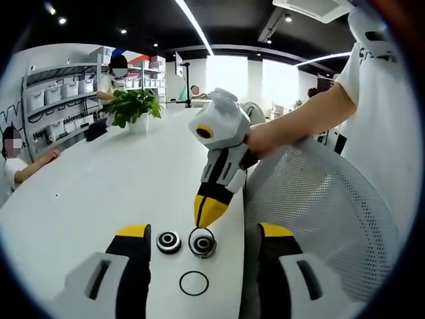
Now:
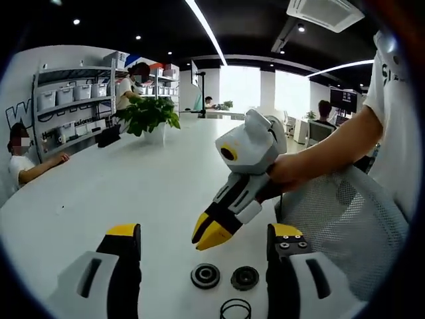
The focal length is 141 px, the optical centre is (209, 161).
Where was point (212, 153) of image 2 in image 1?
[191, 137]
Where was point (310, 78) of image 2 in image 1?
[298, 67]
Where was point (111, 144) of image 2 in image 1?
[98, 137]
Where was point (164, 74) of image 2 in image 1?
[150, 66]
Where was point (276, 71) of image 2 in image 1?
[264, 60]
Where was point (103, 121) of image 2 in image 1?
[91, 116]
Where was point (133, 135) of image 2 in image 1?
[118, 127]
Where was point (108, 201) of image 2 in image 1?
[95, 185]
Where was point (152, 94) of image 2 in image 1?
[138, 86]
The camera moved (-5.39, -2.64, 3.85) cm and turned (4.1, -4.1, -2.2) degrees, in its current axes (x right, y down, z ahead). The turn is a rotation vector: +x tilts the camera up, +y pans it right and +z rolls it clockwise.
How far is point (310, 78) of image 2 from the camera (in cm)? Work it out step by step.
Same point in image 1: (298, 67)
Lens distortion: too large to triangulate
Depth by eye: about 400.6 cm
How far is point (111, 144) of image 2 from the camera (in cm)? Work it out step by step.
Same point in image 1: (98, 137)
Lens distortion: too large to triangulate
Depth by eye: about 83.1 cm
